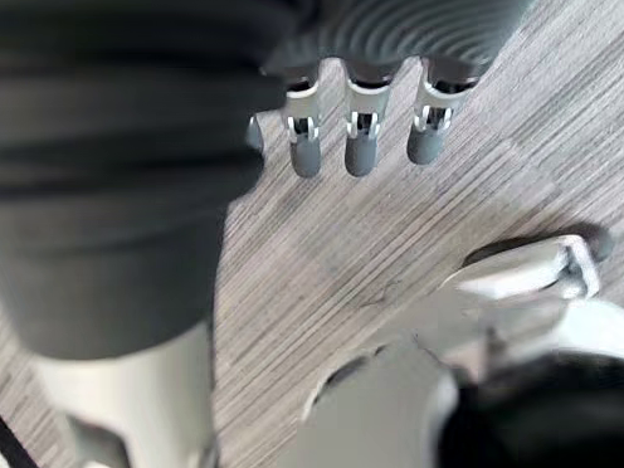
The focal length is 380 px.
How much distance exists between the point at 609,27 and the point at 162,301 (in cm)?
60.7

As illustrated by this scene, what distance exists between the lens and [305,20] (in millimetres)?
65

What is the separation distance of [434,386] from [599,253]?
466mm

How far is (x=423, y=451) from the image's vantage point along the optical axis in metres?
0.14

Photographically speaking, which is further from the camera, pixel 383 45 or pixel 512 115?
pixel 512 115

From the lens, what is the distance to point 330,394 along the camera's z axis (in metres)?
0.18

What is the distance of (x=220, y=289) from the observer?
0.70 meters

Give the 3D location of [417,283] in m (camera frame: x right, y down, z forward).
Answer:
(0.160, 0.075, 0.582)

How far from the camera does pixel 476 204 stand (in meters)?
0.54

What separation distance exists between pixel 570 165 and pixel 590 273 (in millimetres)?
144

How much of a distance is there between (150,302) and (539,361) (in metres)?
0.19

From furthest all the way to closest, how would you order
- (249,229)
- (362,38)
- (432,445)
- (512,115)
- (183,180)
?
1. (249,229)
2. (512,115)
3. (432,445)
4. (362,38)
5. (183,180)

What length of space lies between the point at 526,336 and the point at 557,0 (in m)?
0.45

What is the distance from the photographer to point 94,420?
6.6cm

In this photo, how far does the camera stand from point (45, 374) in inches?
2.56

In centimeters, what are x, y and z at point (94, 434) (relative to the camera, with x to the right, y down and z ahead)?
(-3.8, 3.5, 6.7)

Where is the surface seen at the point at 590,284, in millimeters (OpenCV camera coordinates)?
(363, 66, 501)

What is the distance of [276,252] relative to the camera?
2.133 ft

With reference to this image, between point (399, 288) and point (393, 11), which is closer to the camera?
point (393, 11)

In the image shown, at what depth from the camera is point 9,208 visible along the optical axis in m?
0.05

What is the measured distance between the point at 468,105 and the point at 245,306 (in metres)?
0.48

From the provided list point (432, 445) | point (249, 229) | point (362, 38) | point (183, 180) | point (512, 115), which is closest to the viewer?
point (183, 180)

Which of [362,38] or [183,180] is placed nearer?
[183,180]
